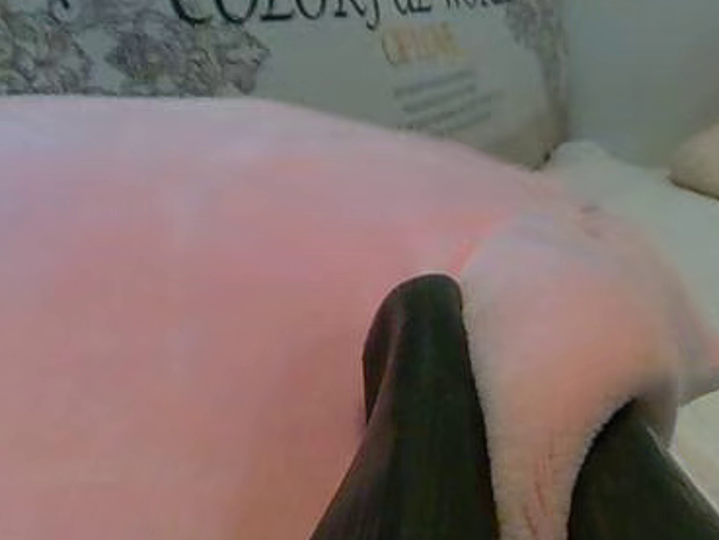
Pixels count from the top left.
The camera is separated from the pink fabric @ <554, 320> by 7.4 centimeters.
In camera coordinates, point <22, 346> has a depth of 12.0 centimeters.
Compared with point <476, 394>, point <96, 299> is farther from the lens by 5.8 centimeters.
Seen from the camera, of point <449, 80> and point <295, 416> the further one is point <449, 80>.
